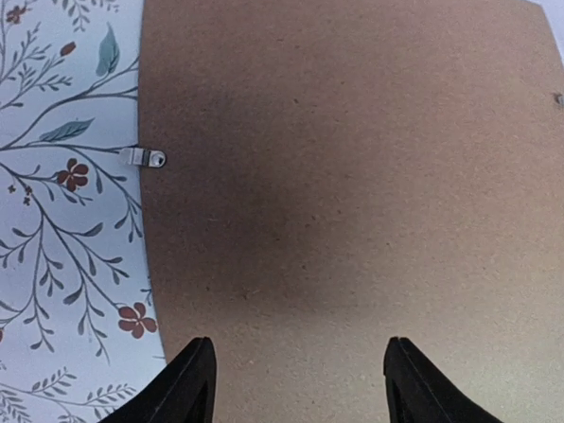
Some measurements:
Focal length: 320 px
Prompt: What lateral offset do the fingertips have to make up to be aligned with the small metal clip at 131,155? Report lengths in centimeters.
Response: 8.2cm left to line up with the small metal clip at 131,155.

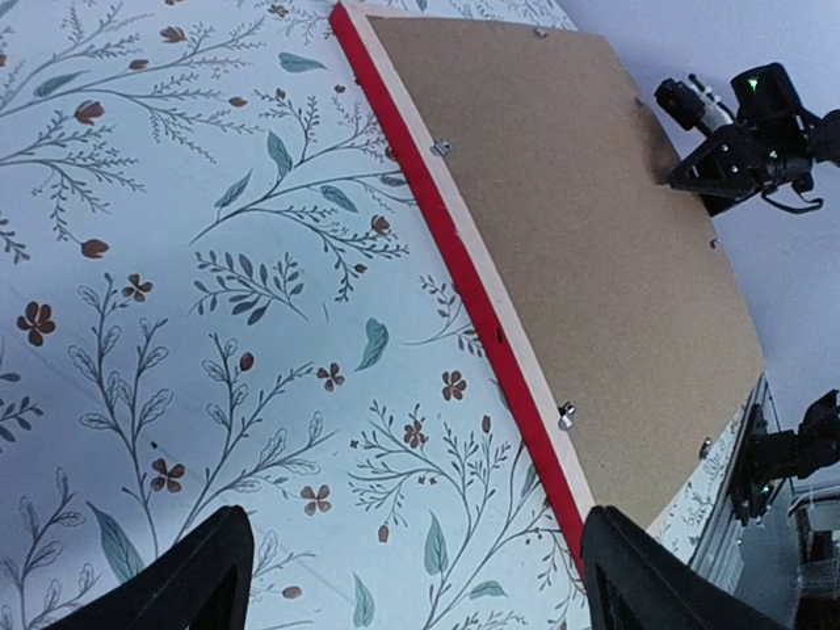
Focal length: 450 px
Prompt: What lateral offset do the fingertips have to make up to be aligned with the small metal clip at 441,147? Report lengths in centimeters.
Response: 1.4cm right to line up with the small metal clip at 441,147.

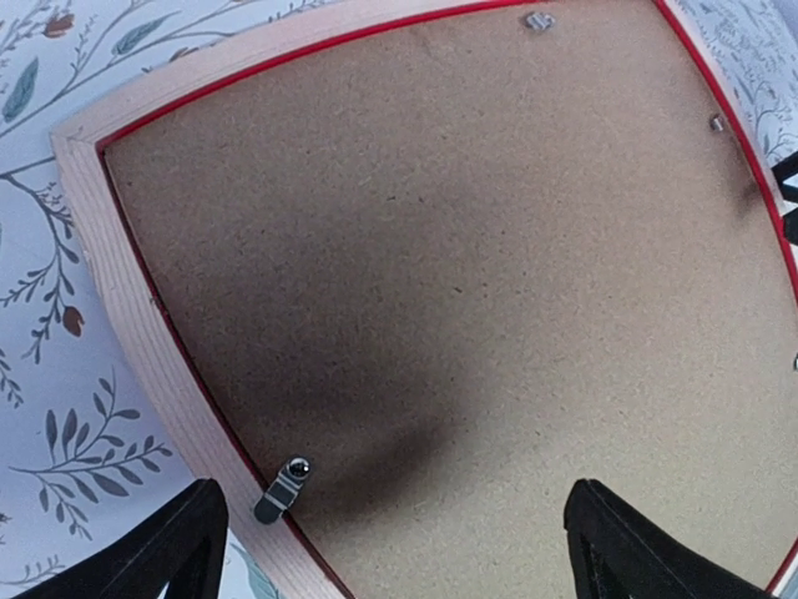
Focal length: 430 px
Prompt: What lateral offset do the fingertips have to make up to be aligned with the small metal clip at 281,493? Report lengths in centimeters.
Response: 3.3cm left to line up with the small metal clip at 281,493.

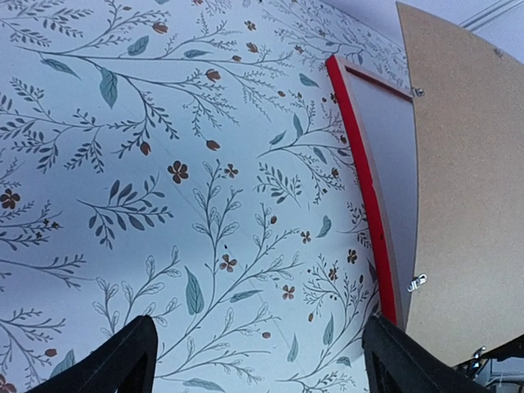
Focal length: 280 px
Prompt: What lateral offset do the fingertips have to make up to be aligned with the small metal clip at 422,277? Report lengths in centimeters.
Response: 14.6cm right to line up with the small metal clip at 422,277.

